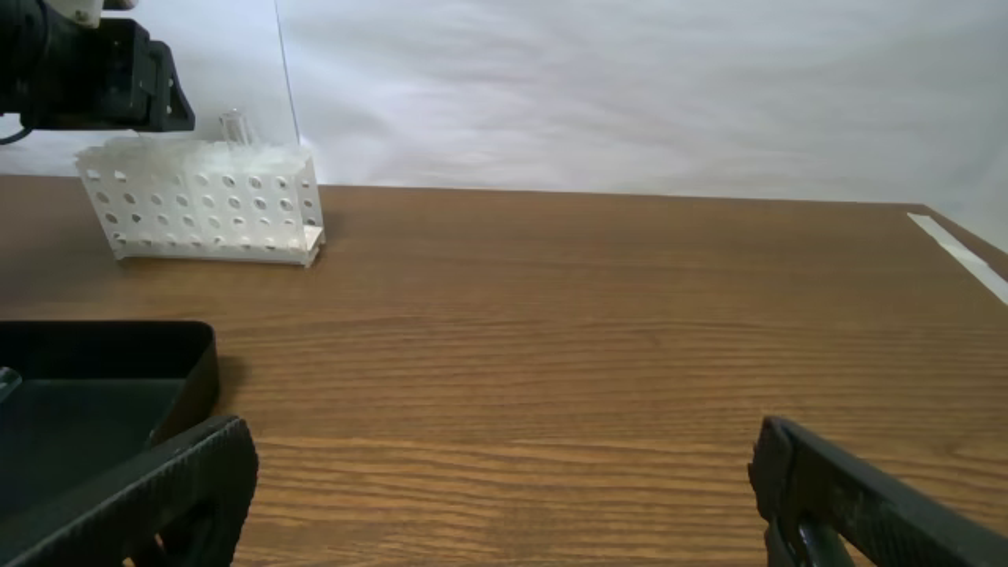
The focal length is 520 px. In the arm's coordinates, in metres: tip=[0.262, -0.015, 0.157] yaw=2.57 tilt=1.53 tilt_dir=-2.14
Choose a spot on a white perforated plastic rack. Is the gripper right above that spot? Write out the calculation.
White perforated plastic rack: pixel (194, 199)
Going straight down, the gripper lands: below the image
Offset right in the image ~ -0.262 m
Offset up in the image ~ 0.331 m
Image right, in the arm's axes = (cos(yaw), sin(yaw)) = (cos(2.57), sin(2.57)) = (-0.841, 0.541)
Image up, in the arm's axes = (-sin(yaw), cos(yaw)) = (-0.541, -0.841)
Move = offset right * image right + offset up * image up = -0.262 * (-0.841, 0.541) + 0.331 * (-0.541, -0.841) = (0.041, -0.420) m
Target = tip + move = (0.262, -0.015) + (0.041, -0.420) = (0.303, -0.435) m
Distance to move = sqrt(0.041**2 + (-0.420)**2) = 0.422 m
Lined up (within 0.02 m)? 0.422 >= 0.02, so no
